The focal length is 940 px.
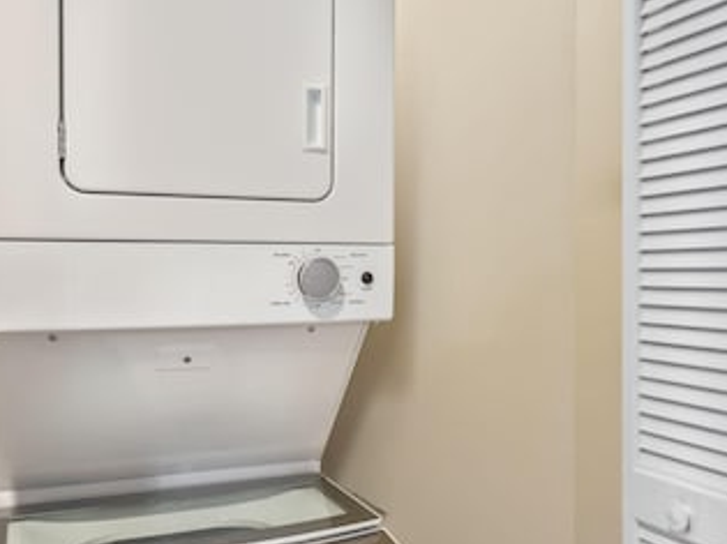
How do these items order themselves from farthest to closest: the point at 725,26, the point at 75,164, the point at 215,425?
the point at 215,425
the point at 75,164
the point at 725,26

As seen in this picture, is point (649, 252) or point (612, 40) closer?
point (649, 252)

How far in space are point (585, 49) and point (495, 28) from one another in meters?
0.29

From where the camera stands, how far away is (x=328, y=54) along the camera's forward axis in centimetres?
206

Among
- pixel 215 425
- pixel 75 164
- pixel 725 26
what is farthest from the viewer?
pixel 215 425

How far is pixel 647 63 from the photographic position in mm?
1619

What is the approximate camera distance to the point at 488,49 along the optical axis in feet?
7.60

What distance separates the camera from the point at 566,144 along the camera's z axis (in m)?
2.14

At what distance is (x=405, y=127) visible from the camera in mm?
2573

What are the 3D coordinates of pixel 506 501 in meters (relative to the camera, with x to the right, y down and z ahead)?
(0.35, 0.57, 2.29)

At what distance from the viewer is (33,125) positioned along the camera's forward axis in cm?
182

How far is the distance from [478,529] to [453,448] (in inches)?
8.3

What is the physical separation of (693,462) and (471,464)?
93cm

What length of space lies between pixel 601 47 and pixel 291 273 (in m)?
0.84

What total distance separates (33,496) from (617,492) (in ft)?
4.22

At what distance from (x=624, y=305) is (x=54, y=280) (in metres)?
1.07

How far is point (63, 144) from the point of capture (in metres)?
1.84

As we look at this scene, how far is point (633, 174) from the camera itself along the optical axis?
1.64 meters

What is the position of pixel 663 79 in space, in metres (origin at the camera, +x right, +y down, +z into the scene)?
(0.51, -0.33, 1.57)

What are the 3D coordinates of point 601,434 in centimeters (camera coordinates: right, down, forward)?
(53, 36, 206)

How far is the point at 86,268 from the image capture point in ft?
6.10

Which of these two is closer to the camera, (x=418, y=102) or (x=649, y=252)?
(x=649, y=252)

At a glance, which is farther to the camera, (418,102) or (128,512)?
(418,102)
